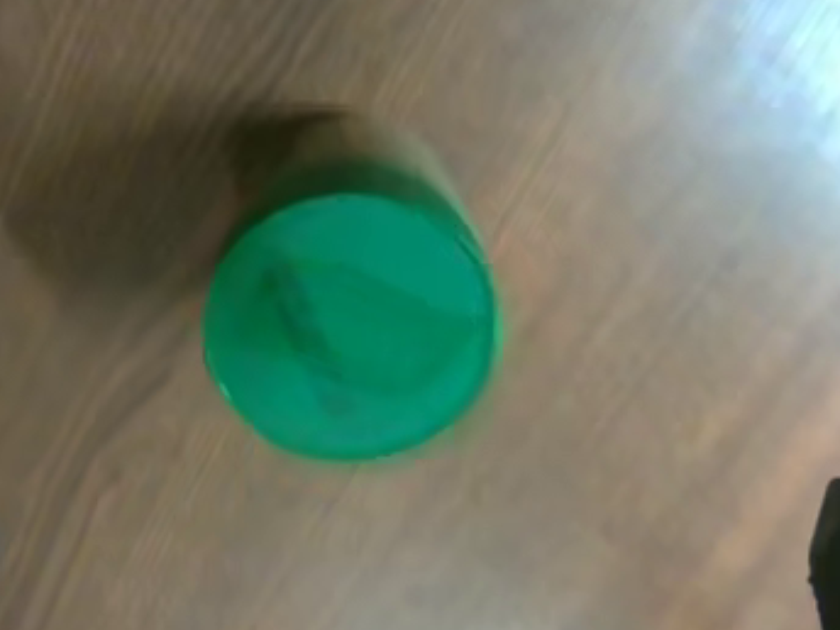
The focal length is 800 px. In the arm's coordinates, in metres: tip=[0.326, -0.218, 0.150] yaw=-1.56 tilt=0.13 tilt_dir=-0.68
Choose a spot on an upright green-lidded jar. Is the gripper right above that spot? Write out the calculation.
Upright green-lidded jar: at (347, 330)
Going straight down, the gripper lands at: (377, 279)
Gap right in the picture ≈ -0.007 m
Gap up in the picture ≈ -0.012 m
Picture right, in the arm's axes = (cos(yaw), sin(yaw)) = (cos(-1.56), sin(-1.56)) = (0.011, -1.000)
Picture up, in the arm's axes = (-sin(yaw), cos(yaw)) = (1.000, 0.011)
Move = gap right * picture right + gap up * picture up = -0.007 * (0.011, -1.000) + (-0.012) * (1.000, 0.011) = (-0.012, 0.007) m
Goal = tip + move = (0.326, -0.218) + (-0.012, 0.007) = (0.314, -0.211) m
Length of the move = sqrt((-0.012)^2 + 0.007^2) = 0.014 m
Lined up (within 0.02 m)? 0.014 < 0.02, so yes
